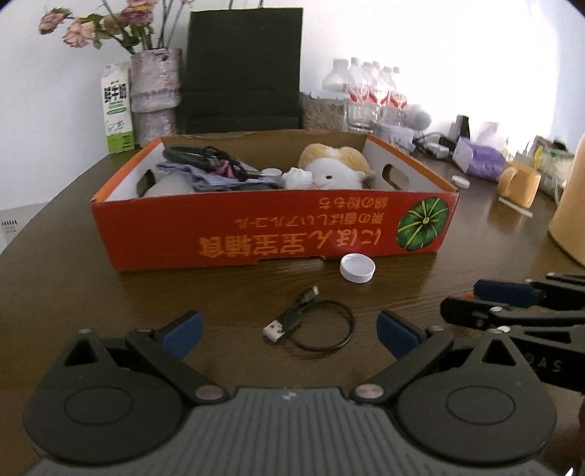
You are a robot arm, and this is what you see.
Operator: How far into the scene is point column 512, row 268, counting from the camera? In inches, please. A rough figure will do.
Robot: The depth of point column 512, row 268 is 10 inches.
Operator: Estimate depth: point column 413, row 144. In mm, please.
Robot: In camera coordinates, point column 413, row 144 has a depth of 613 millimeters.
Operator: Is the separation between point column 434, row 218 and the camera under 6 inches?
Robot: No.
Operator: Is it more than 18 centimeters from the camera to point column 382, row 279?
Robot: Yes.
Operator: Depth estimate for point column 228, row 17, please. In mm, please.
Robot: Relative to the camera, point column 228, row 17 sits at a depth of 431 millimeters.
